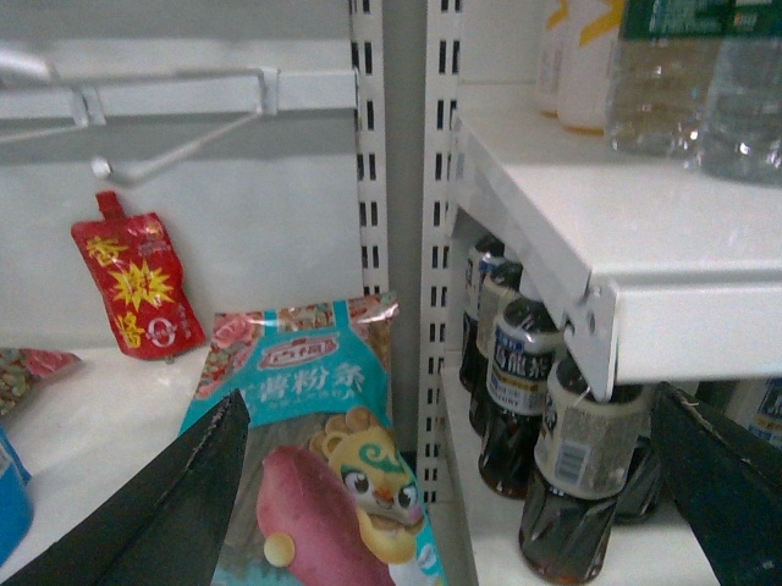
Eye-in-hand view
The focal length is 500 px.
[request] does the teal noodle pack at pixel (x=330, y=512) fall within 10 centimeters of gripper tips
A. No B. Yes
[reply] A
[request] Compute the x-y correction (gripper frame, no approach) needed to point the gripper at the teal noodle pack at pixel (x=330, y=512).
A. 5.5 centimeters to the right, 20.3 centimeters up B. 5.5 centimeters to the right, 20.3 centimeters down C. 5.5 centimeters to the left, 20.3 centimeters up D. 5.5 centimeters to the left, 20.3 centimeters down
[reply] D
